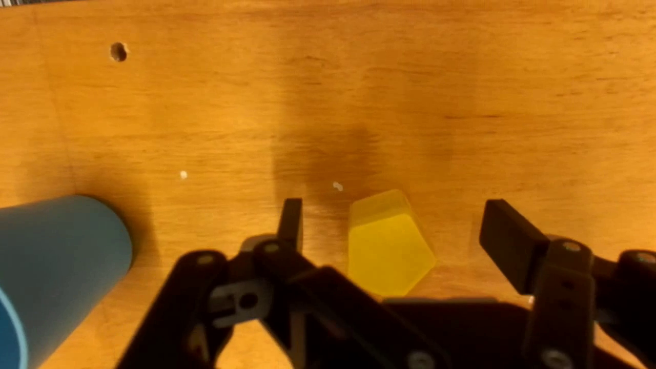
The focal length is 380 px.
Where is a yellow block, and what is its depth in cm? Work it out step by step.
Position in the image: (389, 253)
Edge pixels: (347, 264), (419, 229)
Span in pixels = √((419 - 347)² + (264 - 229)²) = 80 px
Real span ≈ 3.0 cm
Depth = focal length × real span / span in pixels = 380 × 3.0 / 80 = 14.2 cm
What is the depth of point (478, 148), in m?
0.176
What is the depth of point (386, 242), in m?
0.141
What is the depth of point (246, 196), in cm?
19.3
